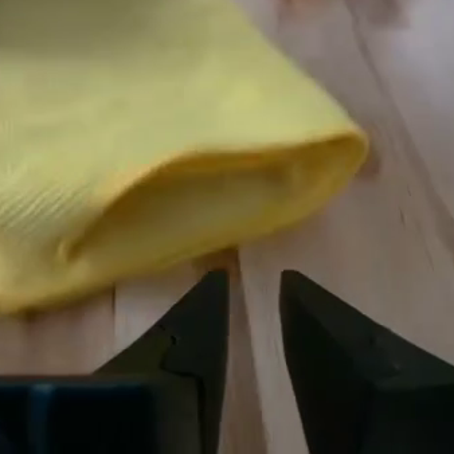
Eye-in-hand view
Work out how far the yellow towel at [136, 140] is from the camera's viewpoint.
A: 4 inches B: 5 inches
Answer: B: 5 inches
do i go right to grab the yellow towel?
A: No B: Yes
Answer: A: No
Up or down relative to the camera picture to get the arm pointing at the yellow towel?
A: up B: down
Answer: A: up
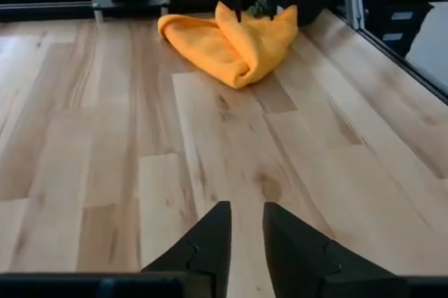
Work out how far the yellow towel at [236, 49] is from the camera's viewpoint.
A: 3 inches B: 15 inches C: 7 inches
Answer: B: 15 inches
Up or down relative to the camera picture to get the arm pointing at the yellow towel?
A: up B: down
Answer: A: up
